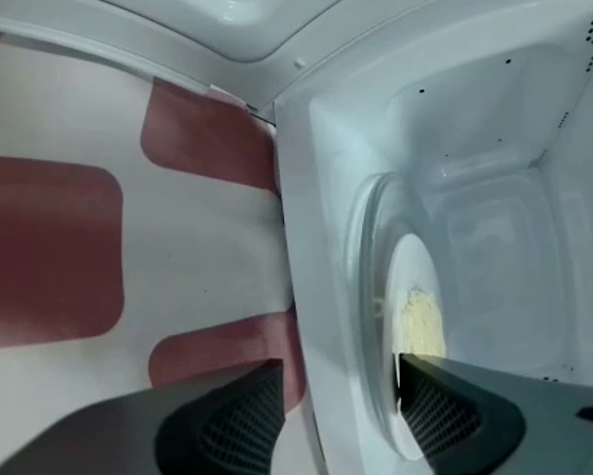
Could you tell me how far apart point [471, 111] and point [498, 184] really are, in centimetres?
That's roughly 14.6 centimetres.
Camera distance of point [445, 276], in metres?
Approximately 0.257 metres.
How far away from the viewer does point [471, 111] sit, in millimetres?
133 millimetres.
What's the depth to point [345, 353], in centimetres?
8.8 centimetres, roughly.
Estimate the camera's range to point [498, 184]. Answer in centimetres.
The camera is 20.9 centimetres from point [498, 184].
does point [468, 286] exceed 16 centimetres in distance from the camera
yes
